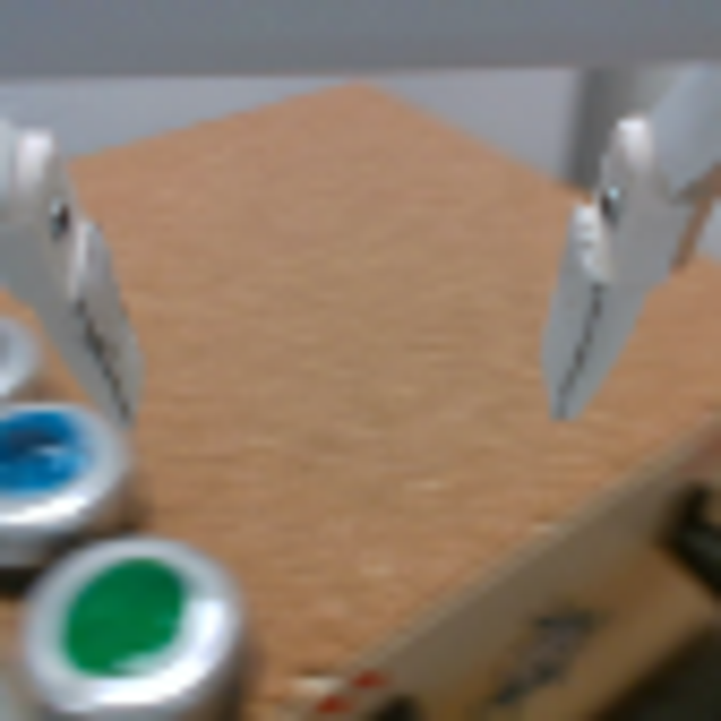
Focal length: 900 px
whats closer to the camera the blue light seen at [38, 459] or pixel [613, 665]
The blue light seen at [38, 459]
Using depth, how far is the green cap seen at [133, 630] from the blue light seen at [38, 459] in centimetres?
About 8.1 centimetres
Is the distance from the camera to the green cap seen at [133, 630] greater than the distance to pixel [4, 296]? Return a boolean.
False
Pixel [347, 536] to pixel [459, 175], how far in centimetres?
About 29.7 centimetres
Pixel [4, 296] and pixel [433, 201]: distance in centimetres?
About 24.9 centimetres
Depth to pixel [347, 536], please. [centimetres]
About 35.0 centimetres
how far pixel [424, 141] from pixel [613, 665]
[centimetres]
About 35.3 centimetres
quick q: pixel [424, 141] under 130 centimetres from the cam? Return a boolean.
True
